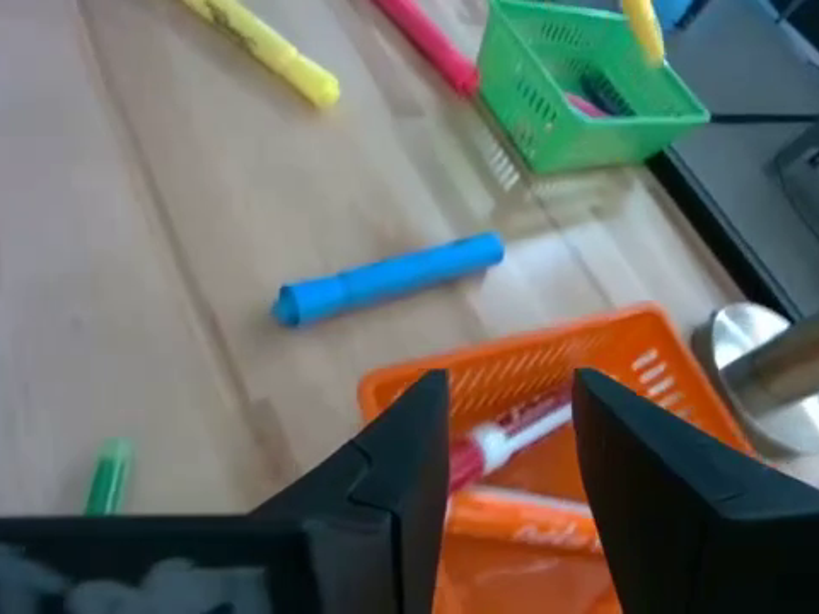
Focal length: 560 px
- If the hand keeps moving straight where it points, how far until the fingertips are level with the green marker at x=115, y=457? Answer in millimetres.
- around 51 millimetres
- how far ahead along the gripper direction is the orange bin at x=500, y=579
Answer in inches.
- around 2.5 inches
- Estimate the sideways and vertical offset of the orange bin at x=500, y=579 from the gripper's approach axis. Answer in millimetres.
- 1 millimetre to the right / 117 millimetres down
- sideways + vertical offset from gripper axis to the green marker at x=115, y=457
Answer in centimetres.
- 12.4 centimetres to the left / 5.3 centimetres down
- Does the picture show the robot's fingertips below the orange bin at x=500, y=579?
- no
